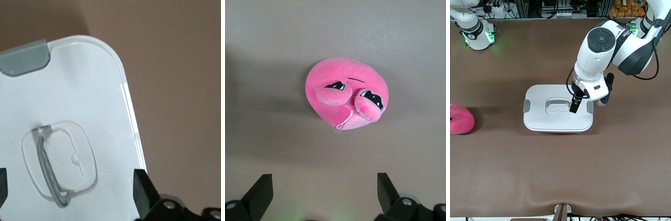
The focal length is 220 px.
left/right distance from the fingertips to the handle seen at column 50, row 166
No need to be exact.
To be in line with the handle seen at column 50, row 166, the fingertips should slide 4 centimetres to the left.
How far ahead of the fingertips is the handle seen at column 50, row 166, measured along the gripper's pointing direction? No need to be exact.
Counting only the direction the gripper points, the handle seen at column 50, row 166 is ahead of the jaw tips by 13 centimetres.
